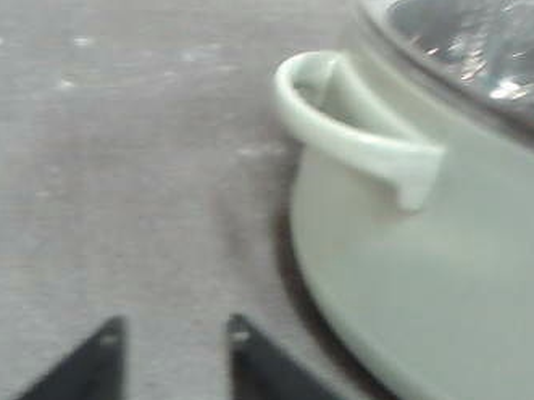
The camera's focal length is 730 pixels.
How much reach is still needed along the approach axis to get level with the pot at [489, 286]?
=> approx. 8.9 centimetres
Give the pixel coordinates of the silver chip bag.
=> I can't answer that: there isn't a silver chip bag in the photo.
